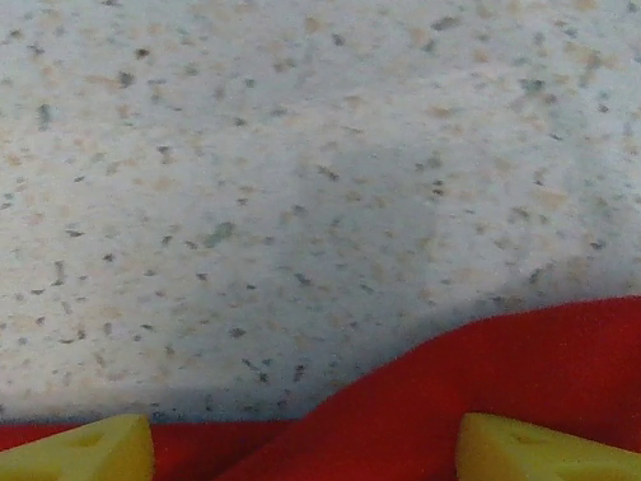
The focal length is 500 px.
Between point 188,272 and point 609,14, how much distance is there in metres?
0.10

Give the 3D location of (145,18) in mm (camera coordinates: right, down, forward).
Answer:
(-36, -46, 103)

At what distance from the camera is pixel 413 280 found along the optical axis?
0.336 ft

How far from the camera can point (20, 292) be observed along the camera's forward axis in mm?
110

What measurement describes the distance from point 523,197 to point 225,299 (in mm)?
64

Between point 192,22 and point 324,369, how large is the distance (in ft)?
0.25

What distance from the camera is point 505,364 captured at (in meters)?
0.09

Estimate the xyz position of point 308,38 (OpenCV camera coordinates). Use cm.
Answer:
(-0.3, -4.0, 10.0)

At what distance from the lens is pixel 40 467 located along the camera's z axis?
2.71 inches

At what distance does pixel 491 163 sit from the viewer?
99mm

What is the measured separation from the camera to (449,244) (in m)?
0.10

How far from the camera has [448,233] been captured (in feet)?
0.33

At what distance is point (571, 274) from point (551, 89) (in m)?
0.04

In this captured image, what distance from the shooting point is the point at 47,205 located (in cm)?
10.8

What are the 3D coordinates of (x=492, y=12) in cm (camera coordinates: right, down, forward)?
(3.3, -4.4, 9.7)

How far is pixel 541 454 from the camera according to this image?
73 mm

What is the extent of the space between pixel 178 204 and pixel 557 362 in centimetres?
7.9

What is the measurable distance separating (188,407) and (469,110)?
0.283 feet
